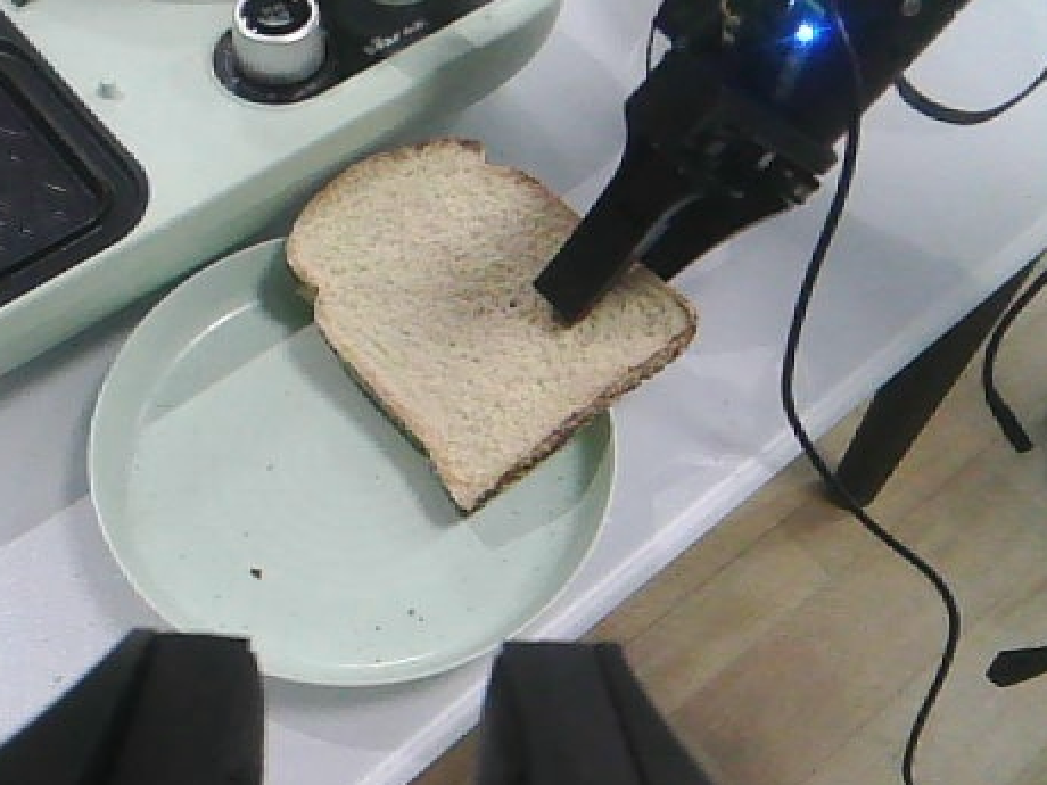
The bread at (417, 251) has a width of 10.5 centimetres.
